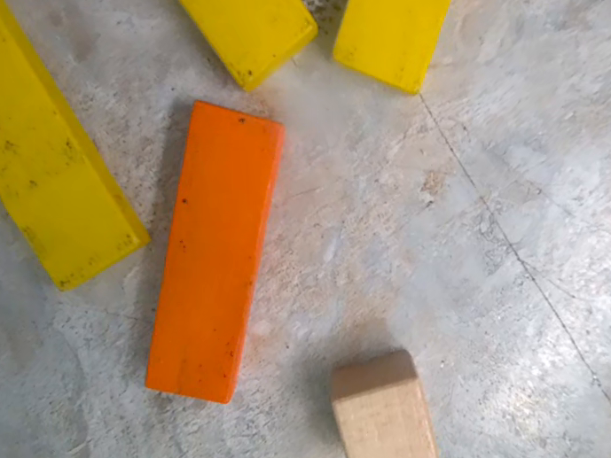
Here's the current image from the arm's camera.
If this photo were flipped left-to-right, would the orange bar appear to the left or right of the plain wooden cube at (384, 416)?
Right
After turning this image a quarter turn clockwise, is the plain wooden cube at (384, 416) below or above the orange bar?
Below
After applying np.flipud to the image, which would appear lower, the orange bar or the plain wooden cube at (384, 416)?
The orange bar
Ranking the objects by how close they appear to the image's bottom edge, closest first, does the orange bar rank above the plain wooden cube at (384, 416)?
No
